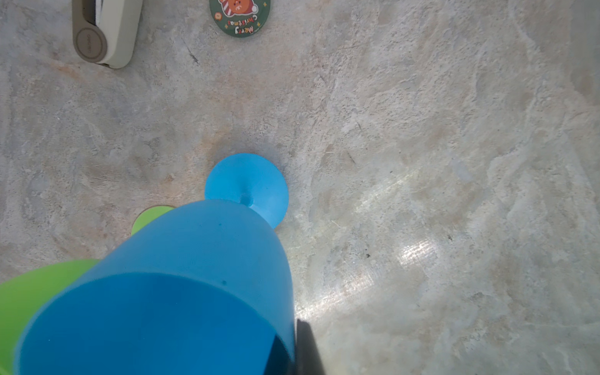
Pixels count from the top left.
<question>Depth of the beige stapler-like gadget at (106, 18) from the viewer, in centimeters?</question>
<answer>Estimated at 19.6 centimeters.</answer>
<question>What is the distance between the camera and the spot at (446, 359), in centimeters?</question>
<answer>It's about 28.2 centimeters away.</answer>
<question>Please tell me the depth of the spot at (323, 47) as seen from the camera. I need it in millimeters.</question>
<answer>It's 220 millimeters away.</answer>
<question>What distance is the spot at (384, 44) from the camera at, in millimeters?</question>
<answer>Somewhere near 219 millimeters.</answer>
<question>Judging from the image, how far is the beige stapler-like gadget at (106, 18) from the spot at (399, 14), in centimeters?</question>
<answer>They're about 23.1 centimeters apart.</answer>
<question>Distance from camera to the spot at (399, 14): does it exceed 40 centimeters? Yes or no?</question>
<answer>No.</answer>
